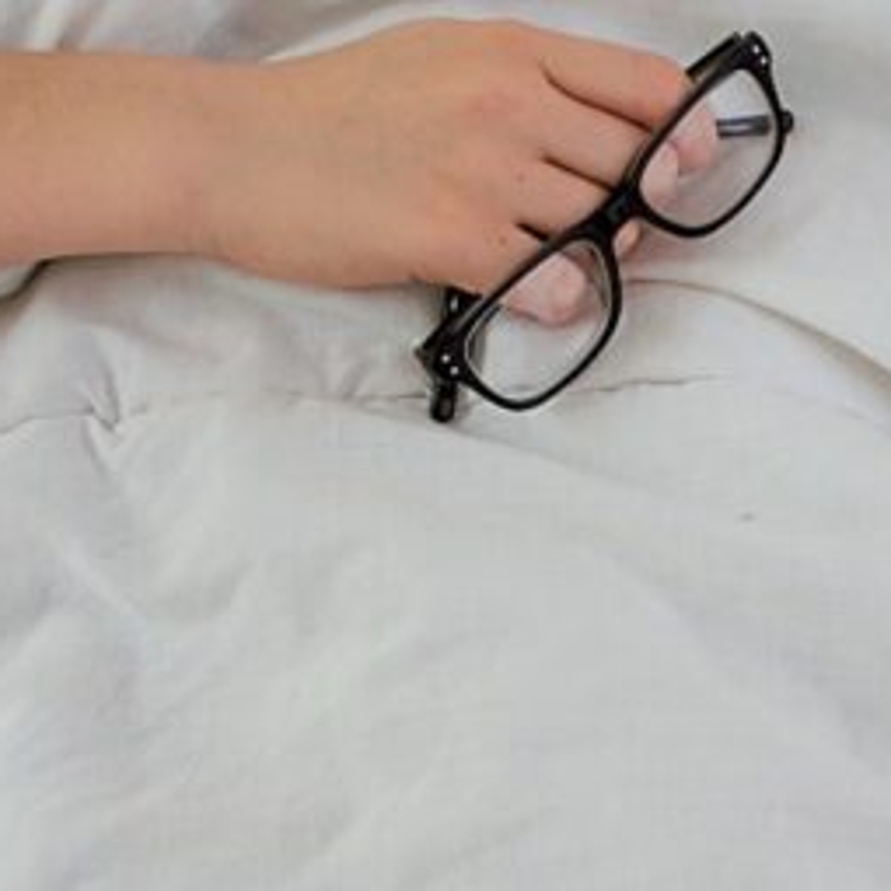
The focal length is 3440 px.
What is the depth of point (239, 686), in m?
0.93
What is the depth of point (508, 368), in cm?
98.2
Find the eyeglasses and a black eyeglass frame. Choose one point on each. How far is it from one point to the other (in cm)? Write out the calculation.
Eyeglasses: pixel (588, 246), depth ≈ 98.5 cm
Black eyeglass frame: pixel (602, 235), depth ≈ 98.0 cm
Difference in the image plane ≈ 0.5 cm
Depth difference = 98.5 − 98.0 = 0.5 cm
Straight-line distance = √(difference in the image plane² + depth difference²) = √(0.5² + 0.5²) = 0.7 cm
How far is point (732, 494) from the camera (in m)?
0.94
